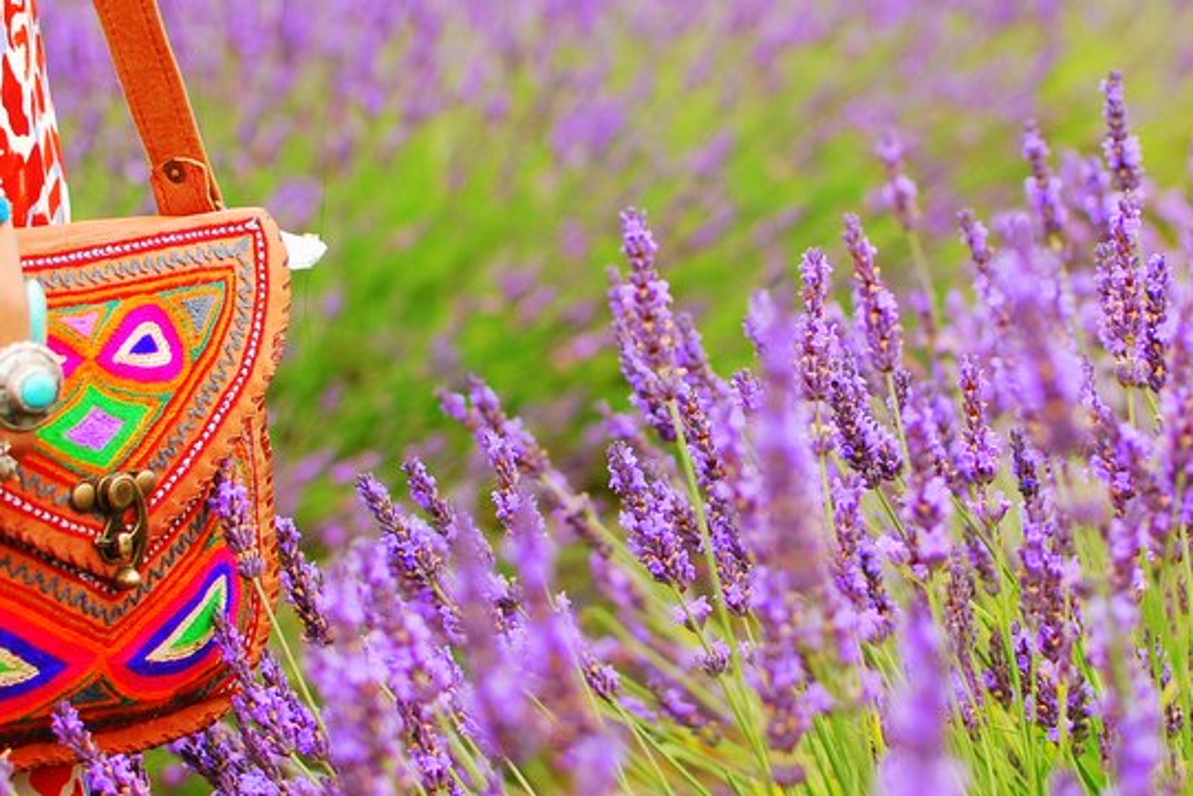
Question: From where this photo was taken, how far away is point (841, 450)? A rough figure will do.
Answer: 1023 millimetres

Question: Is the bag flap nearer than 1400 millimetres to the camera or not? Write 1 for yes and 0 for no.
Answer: 1

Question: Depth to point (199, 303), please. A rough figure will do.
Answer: 968 millimetres

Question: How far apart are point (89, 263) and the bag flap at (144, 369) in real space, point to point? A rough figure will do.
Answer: 41 millimetres

